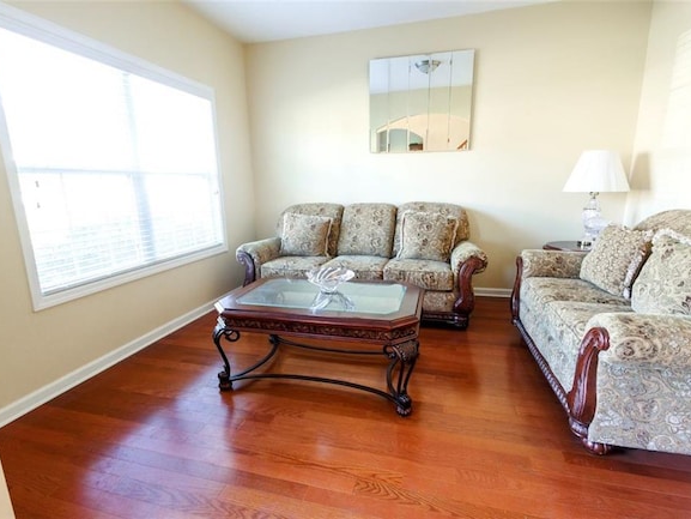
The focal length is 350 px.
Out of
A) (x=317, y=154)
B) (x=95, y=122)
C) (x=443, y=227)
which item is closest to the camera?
(x=95, y=122)

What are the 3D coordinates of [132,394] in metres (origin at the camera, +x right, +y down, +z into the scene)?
(-1.22, 0.78, 2.03)

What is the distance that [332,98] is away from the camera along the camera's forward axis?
360cm

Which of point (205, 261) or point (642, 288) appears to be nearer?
point (642, 288)

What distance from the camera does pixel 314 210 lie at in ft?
12.0

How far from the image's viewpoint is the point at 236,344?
2645 millimetres

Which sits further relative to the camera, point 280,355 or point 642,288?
point 280,355

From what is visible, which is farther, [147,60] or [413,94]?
[413,94]

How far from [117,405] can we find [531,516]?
204 cm

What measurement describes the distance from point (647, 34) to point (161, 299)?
4.46 m

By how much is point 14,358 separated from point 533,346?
116 inches

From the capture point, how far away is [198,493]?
138 cm

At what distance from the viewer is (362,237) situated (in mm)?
3410

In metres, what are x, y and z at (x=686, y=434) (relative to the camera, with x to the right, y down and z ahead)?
(1.35, 0.69, 1.36)

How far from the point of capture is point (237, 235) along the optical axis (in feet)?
12.4

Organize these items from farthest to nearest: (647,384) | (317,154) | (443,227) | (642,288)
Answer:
(317,154) → (443,227) → (642,288) → (647,384)

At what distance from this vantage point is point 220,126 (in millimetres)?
3452

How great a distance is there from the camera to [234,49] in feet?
11.8

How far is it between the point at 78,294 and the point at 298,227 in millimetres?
1772

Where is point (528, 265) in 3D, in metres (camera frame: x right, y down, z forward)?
(1.32, 0.04, 2.50)

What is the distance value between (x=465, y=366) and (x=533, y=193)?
6.35 ft

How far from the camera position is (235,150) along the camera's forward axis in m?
3.69

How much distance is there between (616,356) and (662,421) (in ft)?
1.30
